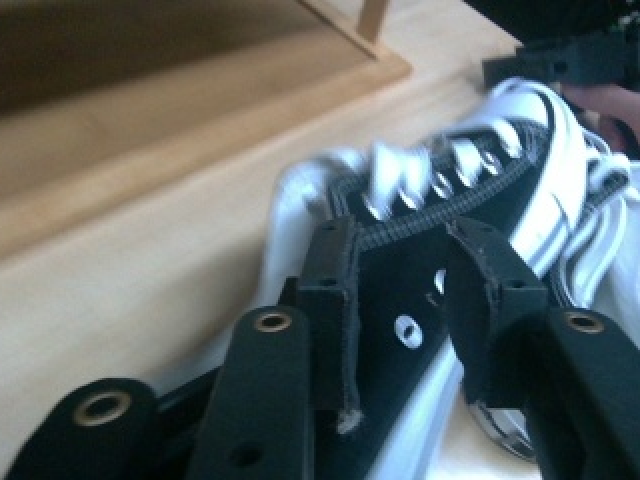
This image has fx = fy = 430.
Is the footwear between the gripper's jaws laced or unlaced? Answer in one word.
Laced
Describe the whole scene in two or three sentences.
A black gripper has its two jaws around the dark side of a black and white sneaker with white laces and metal eyelets. A wooden object with a raised edge sits at the upper left on a pale wood surface. At the upper right, part of a hand can be seen next to a dark device.
what is distance of the point at <459, 191> to the camera
No need to be exact. Answer in a sentence.
It's about 15cm away.
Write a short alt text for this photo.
Gripper jaws around a black and white sneaker
